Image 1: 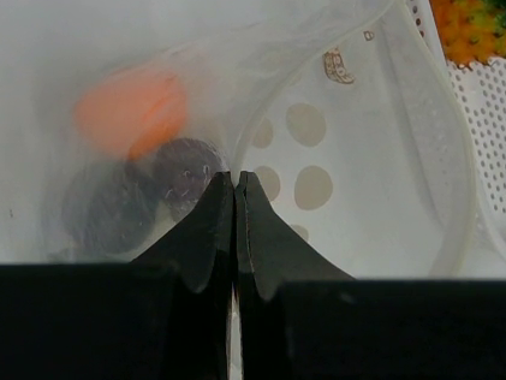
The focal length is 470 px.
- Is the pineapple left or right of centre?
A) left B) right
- B
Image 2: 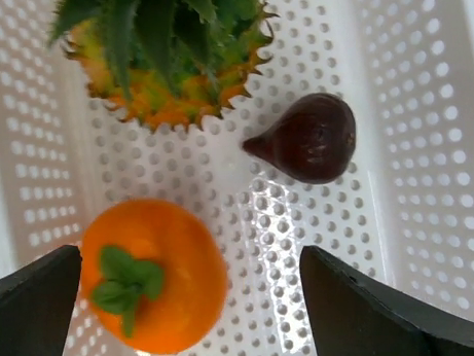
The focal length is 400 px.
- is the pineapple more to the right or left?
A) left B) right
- A
